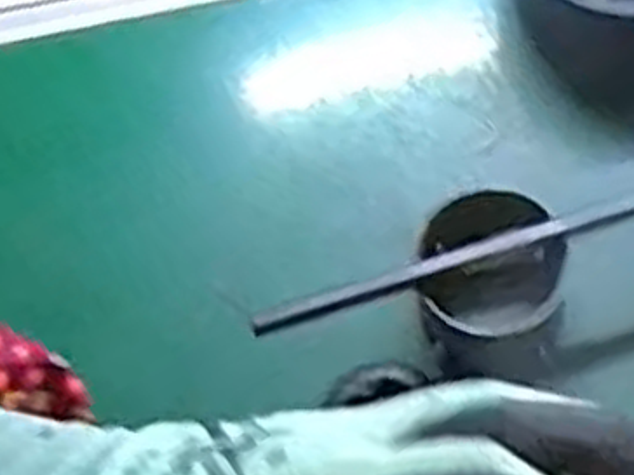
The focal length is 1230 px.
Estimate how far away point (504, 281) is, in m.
0.540
